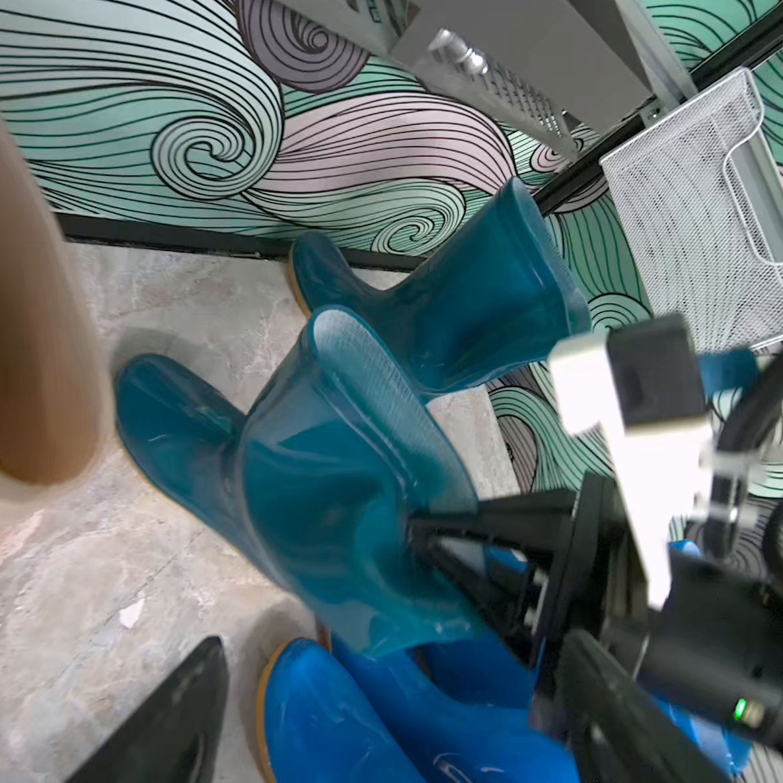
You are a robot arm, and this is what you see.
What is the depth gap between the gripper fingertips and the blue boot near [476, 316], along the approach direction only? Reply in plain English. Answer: The axial distance from the jaws to the blue boot near [476, 316] is 35.6 cm.
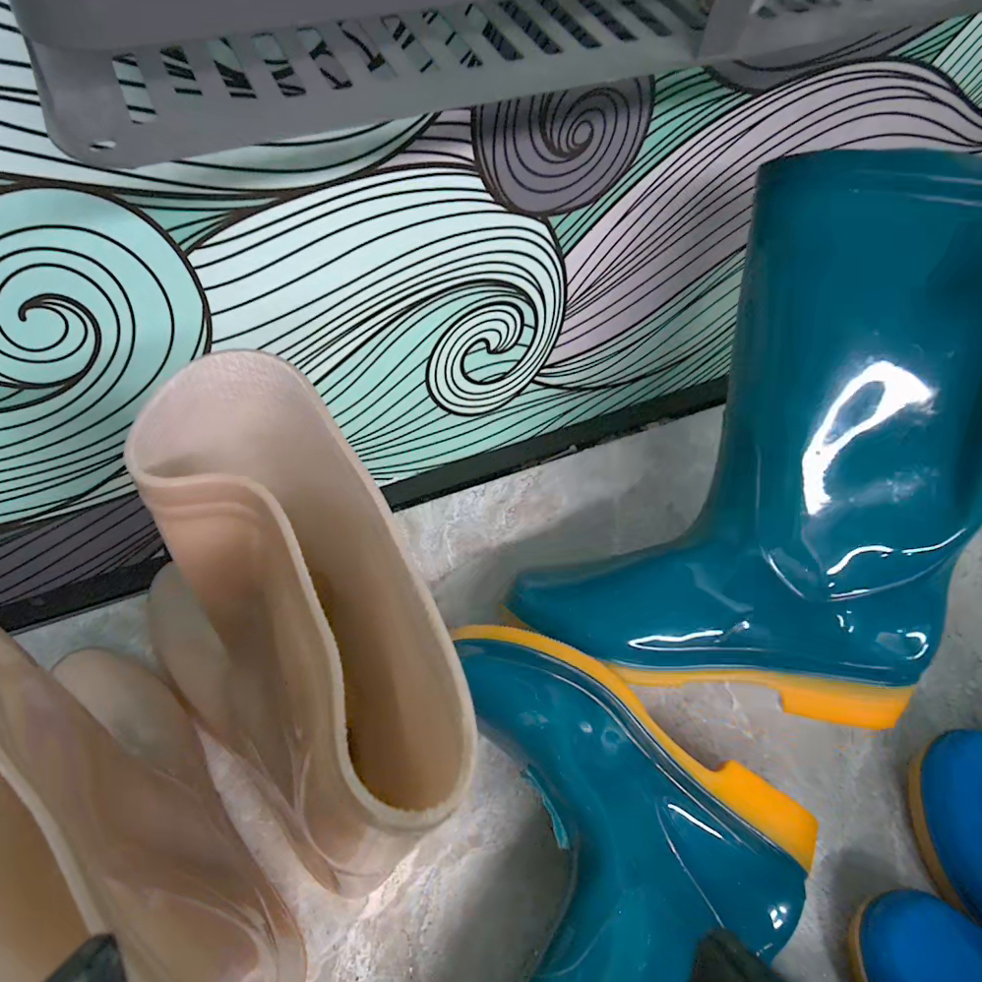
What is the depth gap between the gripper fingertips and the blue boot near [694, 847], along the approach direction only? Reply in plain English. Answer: The axial distance from the jaws to the blue boot near [694, 847] is 19.2 cm.
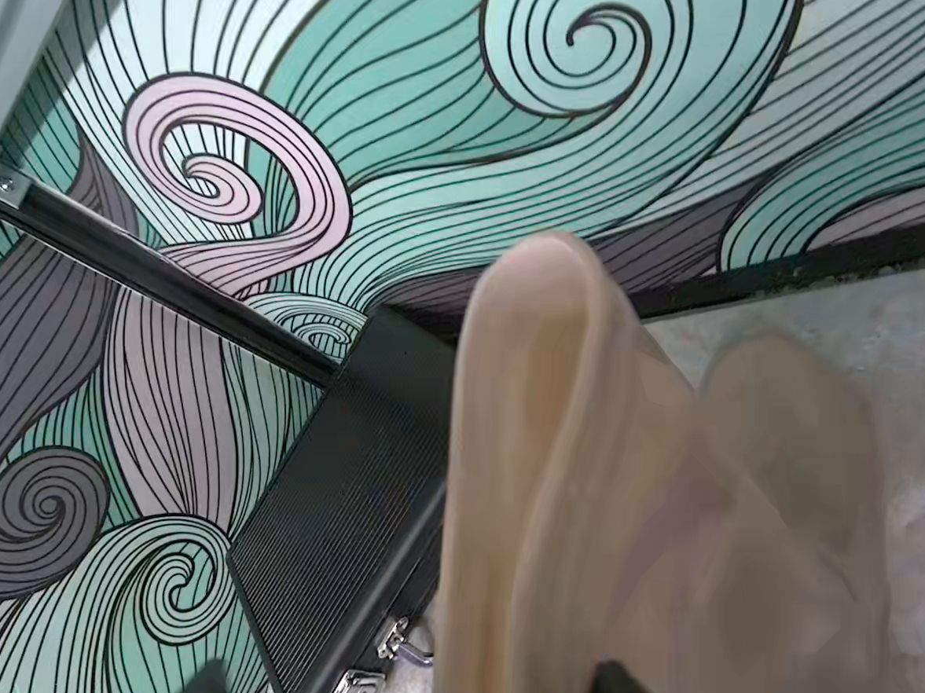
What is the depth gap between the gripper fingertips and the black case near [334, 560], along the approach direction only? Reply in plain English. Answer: The axial distance from the jaws to the black case near [334, 560] is 26.8 cm.
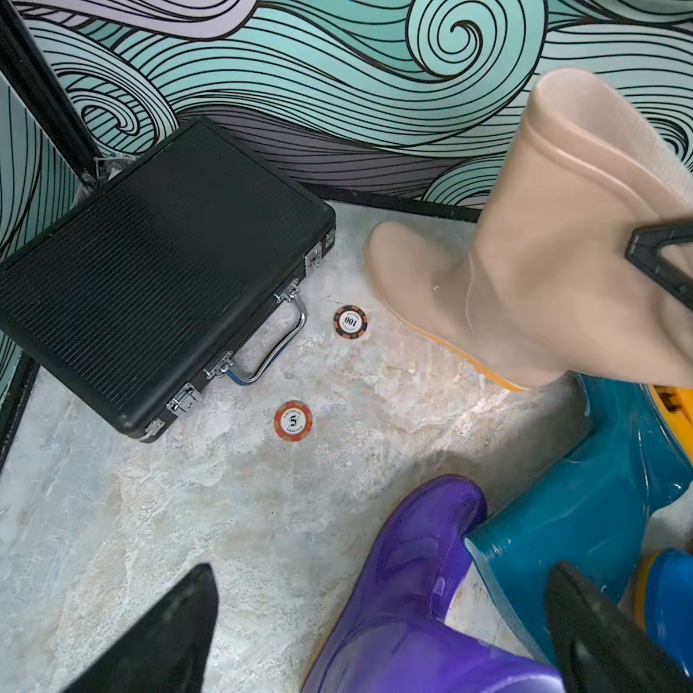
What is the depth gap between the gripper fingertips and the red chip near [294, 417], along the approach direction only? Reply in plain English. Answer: The axial distance from the jaws to the red chip near [294, 417] is 28.1 cm.
